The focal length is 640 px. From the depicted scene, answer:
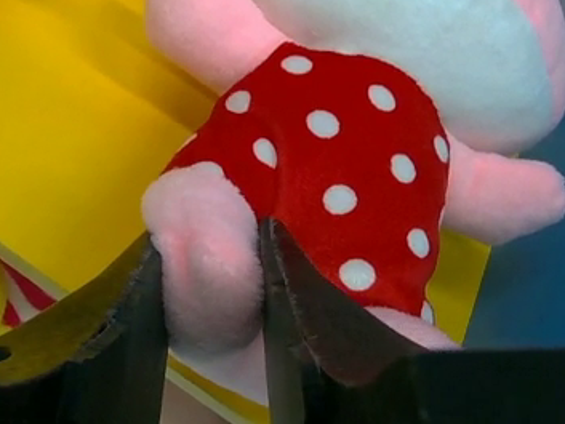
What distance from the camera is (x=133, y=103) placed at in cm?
19.7

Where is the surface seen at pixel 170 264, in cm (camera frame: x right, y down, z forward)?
(-2.3, 1.1, 13.2)

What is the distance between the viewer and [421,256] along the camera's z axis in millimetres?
164

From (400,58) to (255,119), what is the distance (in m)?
0.049

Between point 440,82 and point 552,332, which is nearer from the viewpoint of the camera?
point 440,82

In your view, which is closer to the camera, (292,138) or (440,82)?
(292,138)

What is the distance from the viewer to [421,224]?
0.166 metres

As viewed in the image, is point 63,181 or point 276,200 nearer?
point 276,200

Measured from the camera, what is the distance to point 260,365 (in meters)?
0.143

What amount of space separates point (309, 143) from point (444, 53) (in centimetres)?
5.2

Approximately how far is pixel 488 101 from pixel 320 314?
0.398 feet

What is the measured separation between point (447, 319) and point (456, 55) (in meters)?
0.104

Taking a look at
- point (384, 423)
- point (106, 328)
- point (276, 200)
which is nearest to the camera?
point (384, 423)

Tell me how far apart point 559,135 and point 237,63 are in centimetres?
16.4

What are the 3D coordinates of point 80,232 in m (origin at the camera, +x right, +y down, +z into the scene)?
(-0.058, 0.006, 0.178)

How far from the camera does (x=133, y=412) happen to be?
9.8 cm

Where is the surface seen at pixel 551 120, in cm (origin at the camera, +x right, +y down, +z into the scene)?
(8.3, -2.9, 20.0)

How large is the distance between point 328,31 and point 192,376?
107mm

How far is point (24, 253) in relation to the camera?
16.9 cm

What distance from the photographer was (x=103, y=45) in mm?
197

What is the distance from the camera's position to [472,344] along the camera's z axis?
23.8 cm

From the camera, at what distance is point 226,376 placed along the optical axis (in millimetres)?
146

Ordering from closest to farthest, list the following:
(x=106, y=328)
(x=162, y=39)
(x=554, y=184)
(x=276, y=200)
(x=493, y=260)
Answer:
(x=106, y=328), (x=276, y=200), (x=162, y=39), (x=554, y=184), (x=493, y=260)
